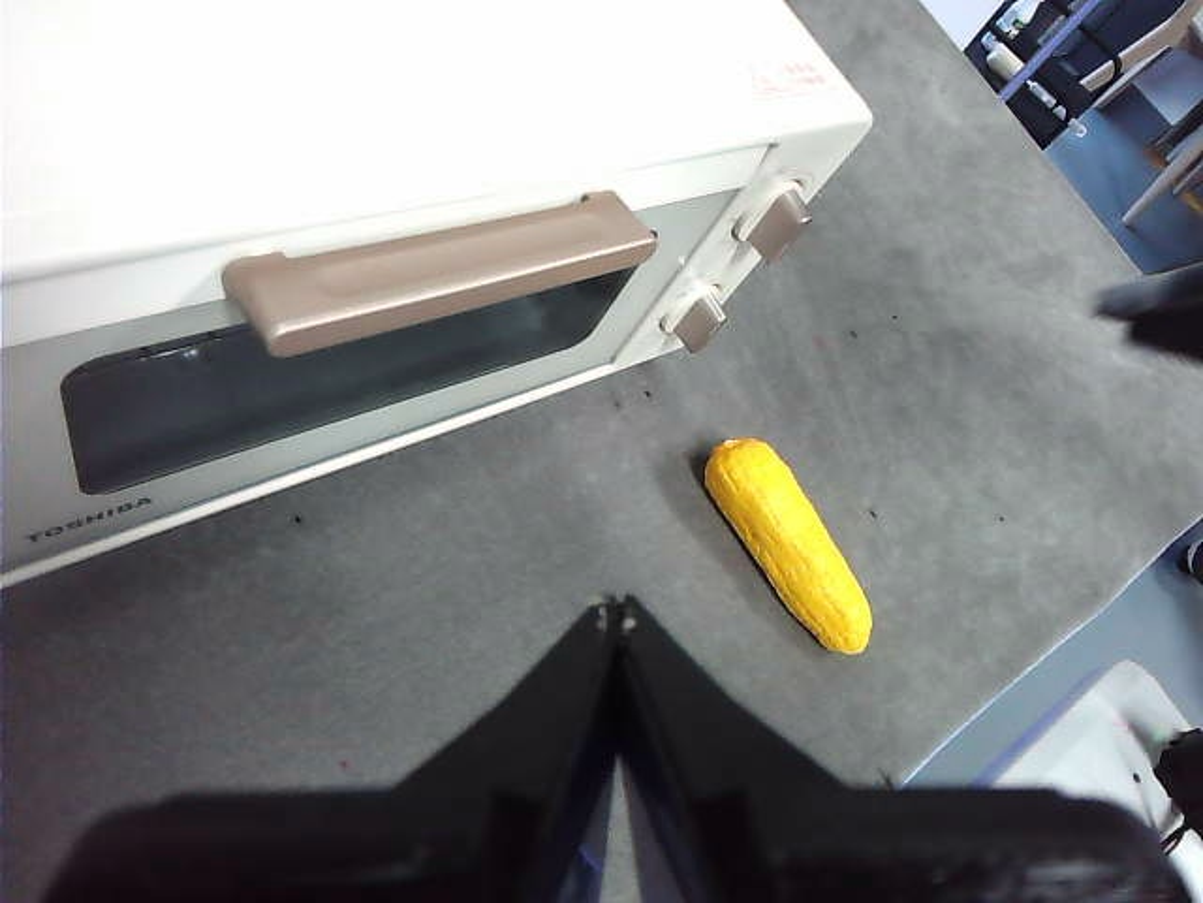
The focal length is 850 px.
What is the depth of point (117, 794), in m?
0.320
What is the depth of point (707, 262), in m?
0.408
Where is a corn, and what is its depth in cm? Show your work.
Position in the image: (754, 488)
Endpoints: (723, 442), (862, 650)
Size in pixels = √((862 − 723)² + (650 − 442)²) = 250 px
Actual size ≈ 13.7 cm
Depth = focal length × actual size ÷ size in pixels = 850 × 13.7 ÷ 250 = 46.6 cm
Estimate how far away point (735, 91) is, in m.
0.333
